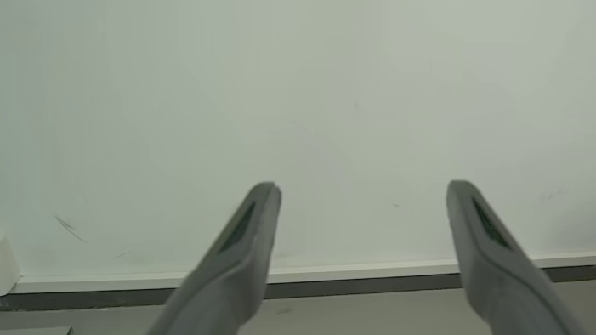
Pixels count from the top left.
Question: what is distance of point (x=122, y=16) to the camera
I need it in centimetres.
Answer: 56.7 cm

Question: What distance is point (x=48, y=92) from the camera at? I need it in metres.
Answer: 0.616 m

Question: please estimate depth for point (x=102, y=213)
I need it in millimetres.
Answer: 707 mm

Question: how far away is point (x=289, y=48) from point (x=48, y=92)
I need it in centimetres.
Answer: 34.2 cm

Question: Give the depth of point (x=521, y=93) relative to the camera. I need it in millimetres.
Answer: 605 mm

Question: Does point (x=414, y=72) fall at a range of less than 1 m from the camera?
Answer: yep

